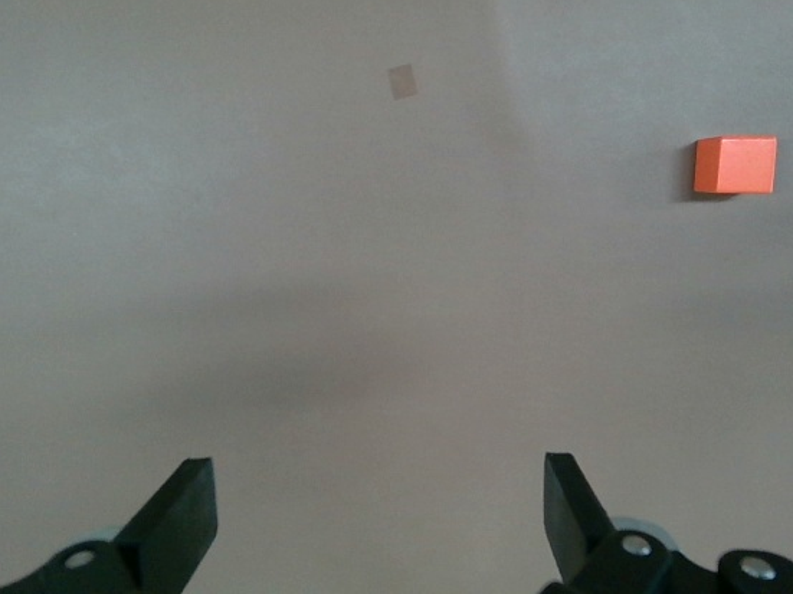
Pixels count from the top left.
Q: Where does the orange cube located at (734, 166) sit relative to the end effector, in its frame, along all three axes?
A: Right by 0.285 metres, up by 0.111 metres, forward by 0.329 metres
